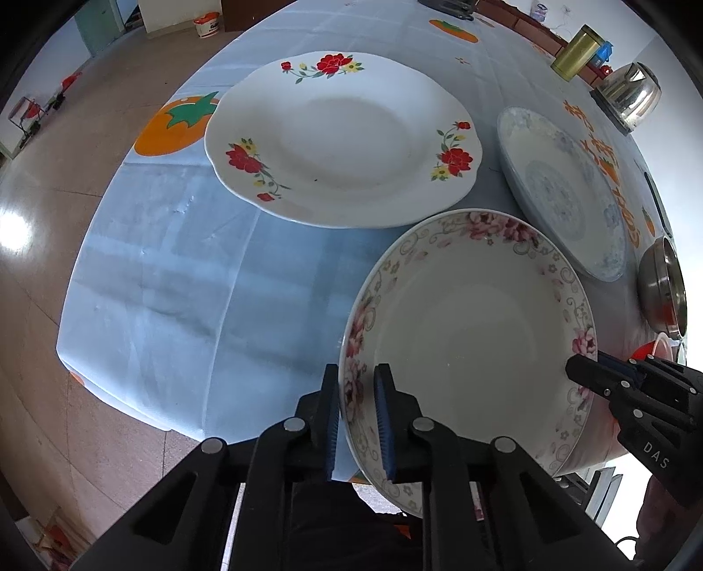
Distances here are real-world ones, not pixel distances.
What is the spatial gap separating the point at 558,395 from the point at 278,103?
0.943 ft

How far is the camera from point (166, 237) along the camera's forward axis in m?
0.138

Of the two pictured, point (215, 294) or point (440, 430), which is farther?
point (215, 294)

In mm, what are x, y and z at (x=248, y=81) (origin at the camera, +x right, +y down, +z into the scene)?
(-77, -161, 135)

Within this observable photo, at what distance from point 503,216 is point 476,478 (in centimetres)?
13.4

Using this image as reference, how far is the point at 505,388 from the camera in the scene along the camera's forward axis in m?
0.143

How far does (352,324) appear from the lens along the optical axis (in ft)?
0.370

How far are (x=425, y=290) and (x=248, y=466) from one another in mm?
120

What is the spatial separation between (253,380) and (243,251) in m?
0.072

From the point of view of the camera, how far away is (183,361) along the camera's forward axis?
12.6 centimetres

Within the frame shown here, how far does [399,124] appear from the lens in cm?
17.1

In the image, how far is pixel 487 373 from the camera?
0.473ft

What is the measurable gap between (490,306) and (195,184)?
208 millimetres

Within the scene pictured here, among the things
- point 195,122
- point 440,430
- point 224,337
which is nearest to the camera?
point 440,430

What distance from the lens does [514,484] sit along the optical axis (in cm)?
4.8

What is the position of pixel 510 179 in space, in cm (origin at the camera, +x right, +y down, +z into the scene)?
(11.3, -8.9, 15.8)

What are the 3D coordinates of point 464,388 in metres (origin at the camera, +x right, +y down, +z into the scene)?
(0.064, 0.050, 0.141)

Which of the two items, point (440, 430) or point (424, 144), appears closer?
point (440, 430)

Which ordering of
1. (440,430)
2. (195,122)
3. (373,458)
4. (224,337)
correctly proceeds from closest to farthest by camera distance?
(440,430)
(373,458)
(224,337)
(195,122)

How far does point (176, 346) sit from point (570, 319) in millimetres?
249

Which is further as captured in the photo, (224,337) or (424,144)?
(424,144)

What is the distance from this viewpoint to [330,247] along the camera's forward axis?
14.9 cm

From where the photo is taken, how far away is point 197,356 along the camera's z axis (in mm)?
128
